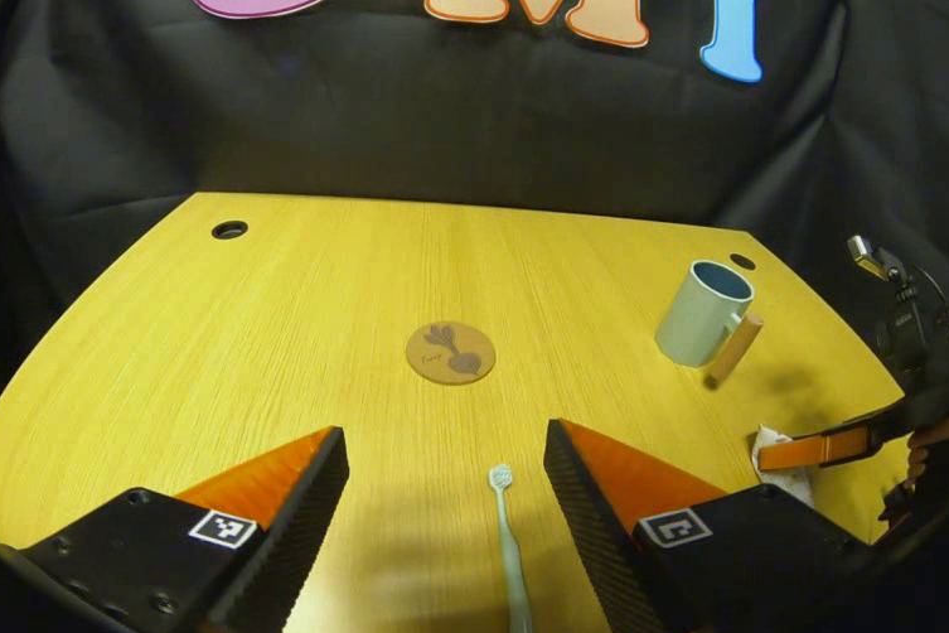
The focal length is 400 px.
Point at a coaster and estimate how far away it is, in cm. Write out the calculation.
Location: (448, 348)
Endpoints: (406, 353), (494, 353)
Apparent size = 494 - 406 = 88 px
Real size ~ 7.9 cm
Distance from the camera = focal length * real size / apparent size = 400 * 7.9 / 88 = 35.9 cm
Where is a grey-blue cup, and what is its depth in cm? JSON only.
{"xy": [700, 323], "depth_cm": 32.1}
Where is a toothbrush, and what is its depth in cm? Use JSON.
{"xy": [509, 552], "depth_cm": 18.7}
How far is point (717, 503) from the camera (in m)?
0.07
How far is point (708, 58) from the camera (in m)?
0.49
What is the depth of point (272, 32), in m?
0.44
